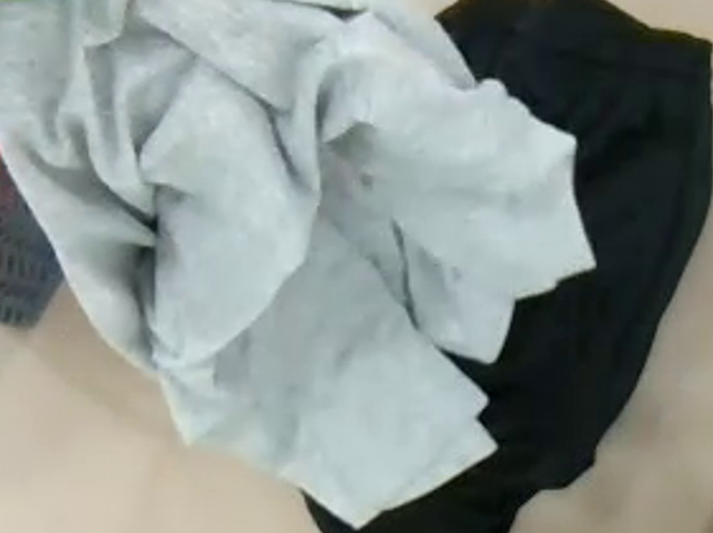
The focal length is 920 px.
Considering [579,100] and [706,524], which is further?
[579,100]

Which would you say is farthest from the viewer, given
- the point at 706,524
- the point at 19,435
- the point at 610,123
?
the point at 19,435

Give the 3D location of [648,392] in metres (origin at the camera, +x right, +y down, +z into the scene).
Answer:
(0.161, 0.068, 0.491)

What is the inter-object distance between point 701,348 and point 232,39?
0.351m

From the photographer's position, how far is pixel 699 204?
475mm

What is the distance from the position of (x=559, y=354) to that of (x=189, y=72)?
0.302 meters

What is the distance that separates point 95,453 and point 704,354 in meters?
0.390

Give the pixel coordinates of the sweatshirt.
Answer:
(290, 214)

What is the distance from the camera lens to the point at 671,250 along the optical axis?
1.563 feet

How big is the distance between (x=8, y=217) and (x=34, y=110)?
0.329 meters

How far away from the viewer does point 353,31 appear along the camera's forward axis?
0.243m

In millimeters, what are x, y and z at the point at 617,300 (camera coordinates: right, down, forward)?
(140, 17, 486)

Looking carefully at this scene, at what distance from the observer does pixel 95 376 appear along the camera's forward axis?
1.987 ft

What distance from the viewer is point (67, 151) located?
257 millimetres

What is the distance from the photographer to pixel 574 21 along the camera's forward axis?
0.501 metres

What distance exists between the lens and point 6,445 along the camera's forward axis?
2.025 ft

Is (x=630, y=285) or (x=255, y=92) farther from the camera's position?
(x=630, y=285)

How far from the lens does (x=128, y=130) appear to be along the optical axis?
0.251m
